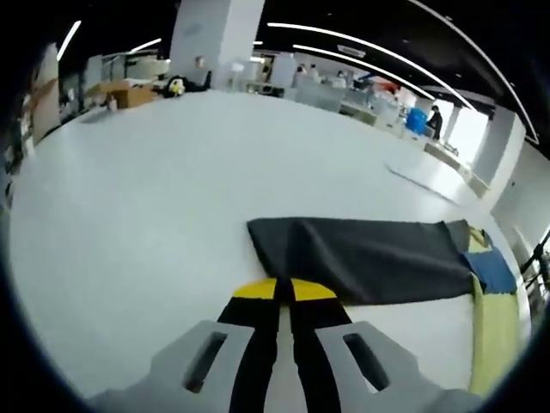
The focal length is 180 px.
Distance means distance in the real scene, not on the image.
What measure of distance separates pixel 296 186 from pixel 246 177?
0.066 metres

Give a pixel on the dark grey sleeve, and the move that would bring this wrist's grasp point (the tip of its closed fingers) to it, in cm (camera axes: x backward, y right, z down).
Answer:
[362,260], offset (-3.1, 7.8, 0.4)

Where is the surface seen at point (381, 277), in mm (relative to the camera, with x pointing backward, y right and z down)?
(-143, 94, 71)

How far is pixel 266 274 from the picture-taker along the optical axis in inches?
5.28

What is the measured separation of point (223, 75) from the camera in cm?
199.5

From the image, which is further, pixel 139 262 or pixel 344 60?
pixel 344 60

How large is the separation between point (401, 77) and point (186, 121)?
7116 mm

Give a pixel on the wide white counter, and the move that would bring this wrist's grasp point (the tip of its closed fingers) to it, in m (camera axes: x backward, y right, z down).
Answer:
(155, 171), offset (-0.081, -0.174, -0.093)

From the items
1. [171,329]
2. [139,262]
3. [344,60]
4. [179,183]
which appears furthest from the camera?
[344,60]

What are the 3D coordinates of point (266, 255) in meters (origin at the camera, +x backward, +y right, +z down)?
(-0.142, -0.013, 0.042)

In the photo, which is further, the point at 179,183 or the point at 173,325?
the point at 179,183

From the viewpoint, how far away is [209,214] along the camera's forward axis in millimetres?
170

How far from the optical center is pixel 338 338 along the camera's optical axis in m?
0.052

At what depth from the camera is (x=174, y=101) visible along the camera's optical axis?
57.6 centimetres

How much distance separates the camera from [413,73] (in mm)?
3730

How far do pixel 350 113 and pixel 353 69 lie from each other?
3.234 metres

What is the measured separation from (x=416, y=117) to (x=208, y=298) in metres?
2.840

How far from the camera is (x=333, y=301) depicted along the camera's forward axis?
0.080 meters

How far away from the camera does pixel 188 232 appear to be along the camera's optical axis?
5.81 inches
